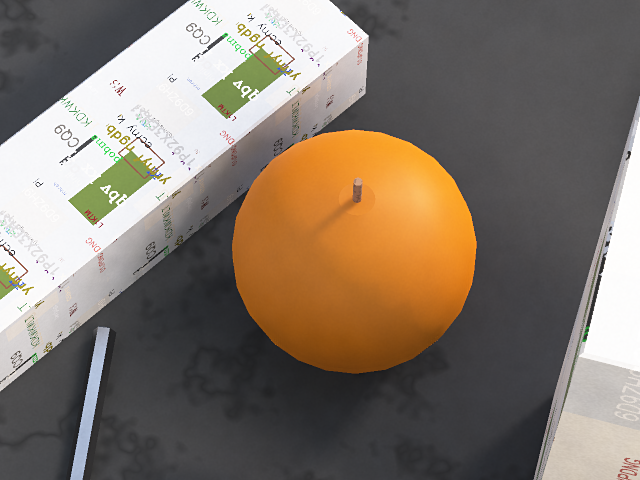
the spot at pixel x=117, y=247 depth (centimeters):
62.2
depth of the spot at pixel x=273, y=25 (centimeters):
64.9
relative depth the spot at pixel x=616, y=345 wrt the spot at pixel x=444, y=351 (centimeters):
-20.4
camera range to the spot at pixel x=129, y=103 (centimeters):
63.6
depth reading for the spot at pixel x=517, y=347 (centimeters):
64.1
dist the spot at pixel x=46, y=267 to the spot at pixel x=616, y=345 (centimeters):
22.4
